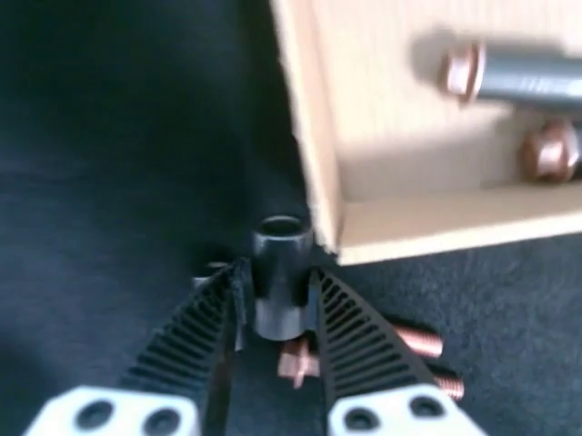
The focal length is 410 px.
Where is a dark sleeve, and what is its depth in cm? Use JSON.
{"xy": [280, 259], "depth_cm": 12.0}
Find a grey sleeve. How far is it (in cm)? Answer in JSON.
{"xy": [518, 74], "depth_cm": 13.5}
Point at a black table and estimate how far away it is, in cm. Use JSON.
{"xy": [110, 136], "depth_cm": 17.1}
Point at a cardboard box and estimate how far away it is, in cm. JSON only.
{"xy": [314, 163], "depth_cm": 12.3}
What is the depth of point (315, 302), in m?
0.12
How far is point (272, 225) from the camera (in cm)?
12.4
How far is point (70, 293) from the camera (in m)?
0.20
